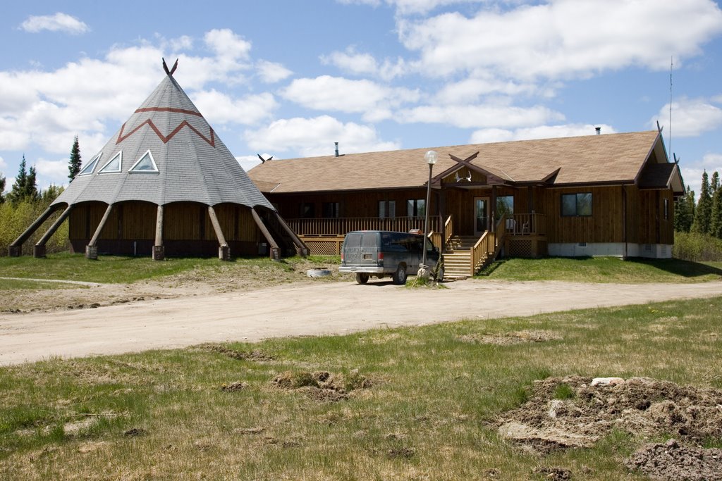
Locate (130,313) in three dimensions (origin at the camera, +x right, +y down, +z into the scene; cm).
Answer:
(-594, 187, 1855)

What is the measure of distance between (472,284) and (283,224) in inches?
549

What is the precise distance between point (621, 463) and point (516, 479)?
961mm

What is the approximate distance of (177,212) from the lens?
36406 millimetres

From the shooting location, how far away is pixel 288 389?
8.77m

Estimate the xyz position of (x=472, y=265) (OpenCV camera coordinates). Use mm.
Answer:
(4828, 1073, 31359)

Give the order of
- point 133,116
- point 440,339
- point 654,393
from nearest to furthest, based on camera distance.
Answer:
point 654,393 < point 440,339 < point 133,116

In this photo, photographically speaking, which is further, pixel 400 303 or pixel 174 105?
pixel 174 105

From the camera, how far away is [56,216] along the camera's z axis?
182ft

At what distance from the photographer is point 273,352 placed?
11570mm

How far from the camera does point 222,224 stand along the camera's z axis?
123 ft

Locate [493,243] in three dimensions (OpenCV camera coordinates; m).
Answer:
(6.14, 0.13, 33.50)

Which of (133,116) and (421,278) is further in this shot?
(133,116)

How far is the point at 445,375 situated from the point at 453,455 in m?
3.32

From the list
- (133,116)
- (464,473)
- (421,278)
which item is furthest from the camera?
(133,116)

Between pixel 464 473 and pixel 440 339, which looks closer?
pixel 464 473

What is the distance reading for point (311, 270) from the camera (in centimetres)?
3244

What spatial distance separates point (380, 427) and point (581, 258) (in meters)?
28.6

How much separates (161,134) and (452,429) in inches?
1366

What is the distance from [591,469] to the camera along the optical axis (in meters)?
5.84

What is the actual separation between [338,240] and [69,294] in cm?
1927

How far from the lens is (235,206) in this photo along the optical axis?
38.2 metres

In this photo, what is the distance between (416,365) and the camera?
1026 centimetres
